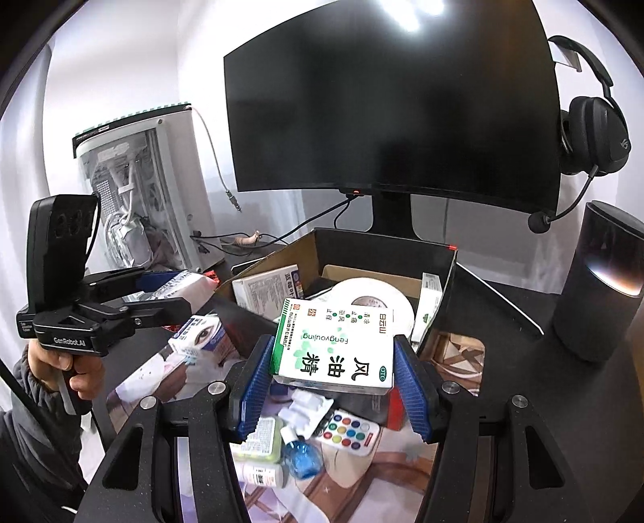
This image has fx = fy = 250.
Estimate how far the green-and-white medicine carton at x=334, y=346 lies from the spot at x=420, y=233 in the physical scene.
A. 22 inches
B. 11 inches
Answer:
A.
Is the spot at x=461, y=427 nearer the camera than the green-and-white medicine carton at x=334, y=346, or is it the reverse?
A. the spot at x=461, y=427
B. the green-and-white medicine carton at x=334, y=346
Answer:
A.
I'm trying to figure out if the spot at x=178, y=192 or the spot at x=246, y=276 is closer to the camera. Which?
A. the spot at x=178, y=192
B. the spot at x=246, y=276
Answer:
B.
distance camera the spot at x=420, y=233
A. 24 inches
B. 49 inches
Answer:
A.
